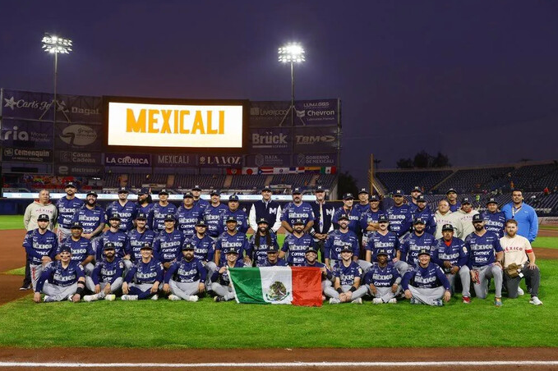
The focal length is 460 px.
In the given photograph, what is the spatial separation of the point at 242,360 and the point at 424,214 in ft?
21.3

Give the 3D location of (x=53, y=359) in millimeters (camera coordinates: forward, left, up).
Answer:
(5819, 2835, -2189)

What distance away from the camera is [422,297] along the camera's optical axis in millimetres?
9033

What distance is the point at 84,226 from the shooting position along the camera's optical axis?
1080 cm

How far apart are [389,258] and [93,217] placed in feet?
22.5

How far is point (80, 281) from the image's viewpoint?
9.27 metres

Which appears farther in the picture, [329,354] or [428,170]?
[428,170]

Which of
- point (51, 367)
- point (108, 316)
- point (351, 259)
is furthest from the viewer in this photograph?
point (351, 259)

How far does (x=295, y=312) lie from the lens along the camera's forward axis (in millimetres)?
8463

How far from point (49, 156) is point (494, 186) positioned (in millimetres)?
48866

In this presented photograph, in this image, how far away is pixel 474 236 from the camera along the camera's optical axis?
9.75m

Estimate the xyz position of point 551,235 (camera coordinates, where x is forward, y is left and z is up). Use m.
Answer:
(28.17, -16.69, -3.10)

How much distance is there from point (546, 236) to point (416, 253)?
2223cm

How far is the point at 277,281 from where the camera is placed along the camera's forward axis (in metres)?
9.25

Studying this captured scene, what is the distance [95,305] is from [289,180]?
41.4m

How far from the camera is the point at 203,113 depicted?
41399 millimetres

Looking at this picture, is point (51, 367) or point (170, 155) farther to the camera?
point (170, 155)

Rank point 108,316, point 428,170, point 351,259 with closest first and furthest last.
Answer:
point 108,316 < point 351,259 < point 428,170

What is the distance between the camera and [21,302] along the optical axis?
9122mm

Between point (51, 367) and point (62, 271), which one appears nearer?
point (51, 367)

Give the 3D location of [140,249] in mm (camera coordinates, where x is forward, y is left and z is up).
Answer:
(10009, 2993, -1381)

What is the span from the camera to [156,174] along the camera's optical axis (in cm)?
5231

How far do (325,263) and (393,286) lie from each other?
2158 millimetres
